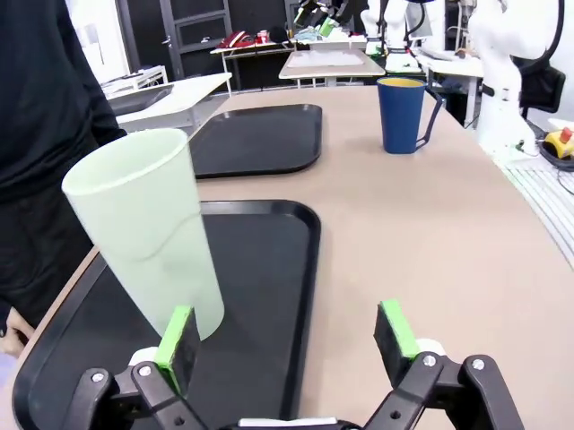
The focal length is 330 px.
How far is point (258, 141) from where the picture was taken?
0.607 m

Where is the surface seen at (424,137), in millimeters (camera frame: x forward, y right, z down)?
(511, 237, -143)

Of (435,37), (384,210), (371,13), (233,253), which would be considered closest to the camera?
(233,253)

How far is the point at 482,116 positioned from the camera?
0.751m

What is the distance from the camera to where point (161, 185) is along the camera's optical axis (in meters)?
0.168

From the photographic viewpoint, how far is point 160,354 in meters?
0.101

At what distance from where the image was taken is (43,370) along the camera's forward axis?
0.226 metres

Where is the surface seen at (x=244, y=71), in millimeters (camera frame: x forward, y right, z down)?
(4213, -589, -2106)

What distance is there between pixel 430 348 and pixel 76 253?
469 millimetres

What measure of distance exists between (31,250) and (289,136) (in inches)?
18.94

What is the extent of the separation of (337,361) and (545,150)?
3.254 feet

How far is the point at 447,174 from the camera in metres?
0.447

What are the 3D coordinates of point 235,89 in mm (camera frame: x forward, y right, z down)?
(4392, -735, -1904)

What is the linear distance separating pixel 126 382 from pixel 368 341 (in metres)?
0.198

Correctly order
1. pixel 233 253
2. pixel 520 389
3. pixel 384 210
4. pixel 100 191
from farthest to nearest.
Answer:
pixel 384 210
pixel 233 253
pixel 520 389
pixel 100 191

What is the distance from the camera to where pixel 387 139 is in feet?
1.657

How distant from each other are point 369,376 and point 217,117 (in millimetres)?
686

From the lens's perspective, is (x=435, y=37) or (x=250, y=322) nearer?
(x=250, y=322)

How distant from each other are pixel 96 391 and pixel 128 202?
0.105 metres

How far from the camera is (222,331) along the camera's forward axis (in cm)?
26.3

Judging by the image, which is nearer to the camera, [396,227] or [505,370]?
[505,370]

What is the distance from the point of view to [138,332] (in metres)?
0.266
